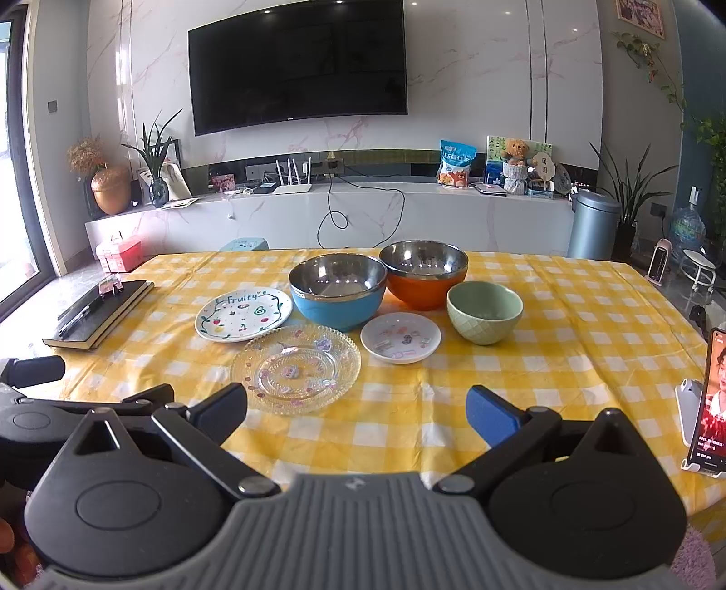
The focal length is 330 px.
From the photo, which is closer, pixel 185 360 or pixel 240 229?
pixel 185 360

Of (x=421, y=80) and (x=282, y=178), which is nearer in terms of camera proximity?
(x=421, y=80)

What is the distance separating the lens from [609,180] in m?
1.469

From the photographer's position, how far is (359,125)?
1.561 m

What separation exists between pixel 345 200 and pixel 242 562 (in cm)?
159.5

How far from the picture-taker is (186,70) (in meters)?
1.417

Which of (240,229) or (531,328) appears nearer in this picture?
(531,328)

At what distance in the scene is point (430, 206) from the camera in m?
1.506

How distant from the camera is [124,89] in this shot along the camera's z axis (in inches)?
57.85

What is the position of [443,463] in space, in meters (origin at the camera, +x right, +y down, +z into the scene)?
(0.070, 0.128, 0.248)

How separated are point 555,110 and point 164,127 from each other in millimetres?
2217

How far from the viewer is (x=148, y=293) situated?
1.761 feet

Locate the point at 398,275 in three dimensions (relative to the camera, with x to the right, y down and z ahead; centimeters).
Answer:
(5.0, -3.7, 41.0)

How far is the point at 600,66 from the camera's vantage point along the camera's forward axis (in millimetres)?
1146

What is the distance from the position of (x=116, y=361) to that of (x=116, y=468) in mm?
428

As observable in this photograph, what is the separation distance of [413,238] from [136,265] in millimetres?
1600

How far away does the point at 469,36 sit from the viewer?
1.228 metres

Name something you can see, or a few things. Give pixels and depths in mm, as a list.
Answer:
- yellow-checked bench [566, 327]: 397 mm
